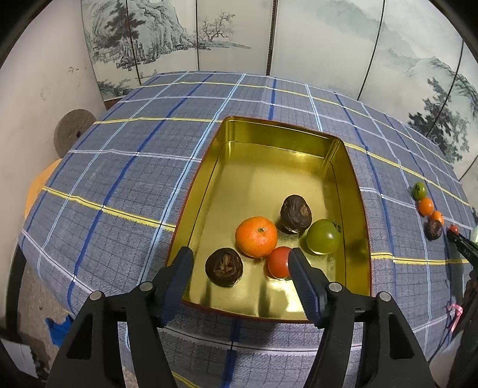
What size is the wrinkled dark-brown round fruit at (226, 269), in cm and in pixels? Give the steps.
Actual size ≈ 3.3 cm
Edge pixels: (212, 253), (237, 281)
Size in the image = √((237 − 212)² + (281 − 253)²) = 38 px
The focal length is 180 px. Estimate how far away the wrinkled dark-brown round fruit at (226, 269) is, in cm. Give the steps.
Distance = focal length × actual size ÷ size in the image = 180 × 3.3 ÷ 38 = 15.6 cm
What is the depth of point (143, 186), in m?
0.227
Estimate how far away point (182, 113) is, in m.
0.335
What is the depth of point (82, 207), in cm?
20.1
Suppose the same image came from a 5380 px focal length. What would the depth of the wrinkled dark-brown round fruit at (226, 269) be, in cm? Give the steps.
Distance = focal length × actual size ÷ size in the image = 5380 × 3.3 ÷ 38 = 467.2 cm
